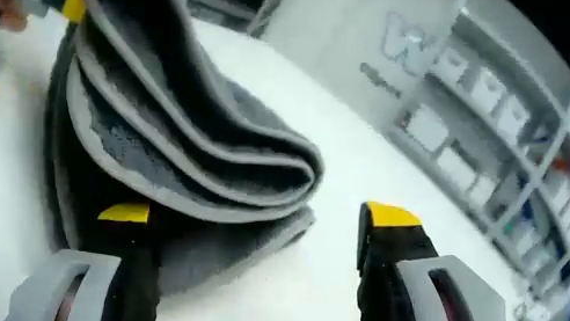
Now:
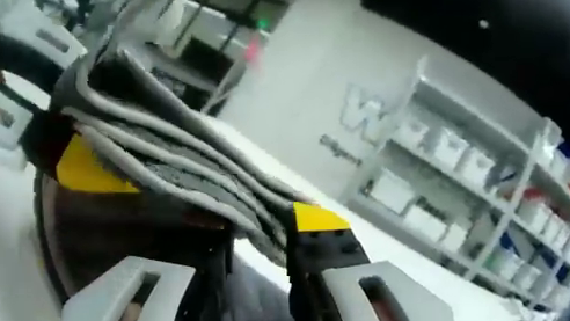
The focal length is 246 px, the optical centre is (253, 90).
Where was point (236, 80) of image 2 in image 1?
[275, 5]
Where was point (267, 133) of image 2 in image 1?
[306, 59]
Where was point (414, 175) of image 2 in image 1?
[450, 114]
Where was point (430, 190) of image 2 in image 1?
[464, 133]
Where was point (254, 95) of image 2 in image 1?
[292, 21]
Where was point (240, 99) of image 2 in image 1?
[280, 23]
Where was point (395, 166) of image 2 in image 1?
[433, 101]
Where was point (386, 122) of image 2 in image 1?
[426, 54]
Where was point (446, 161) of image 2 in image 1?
[483, 104]
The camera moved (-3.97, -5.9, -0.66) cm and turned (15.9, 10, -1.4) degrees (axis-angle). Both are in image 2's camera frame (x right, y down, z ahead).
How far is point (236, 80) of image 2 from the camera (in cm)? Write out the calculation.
Match in image 1: (275, 5)
Lens distortion: small
Without the rotation = (275, 5) rotated by (-15.9, -10, 1.4) degrees = (233, 77)
Shift in x = 233 - 236 = -3 px, too small to triangulate
Depth by eye ≈ 282.1 cm
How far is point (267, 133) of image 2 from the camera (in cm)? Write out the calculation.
Match in image 1: (306, 59)
Lens distortion: small
Without the rotation = (306, 59) rotated by (-15.9, -10, 1.4) degrees = (262, 129)
Shift in x = 262 - 267 = -5 px, too small to triangulate
Depth by eye ≈ 258.2 cm
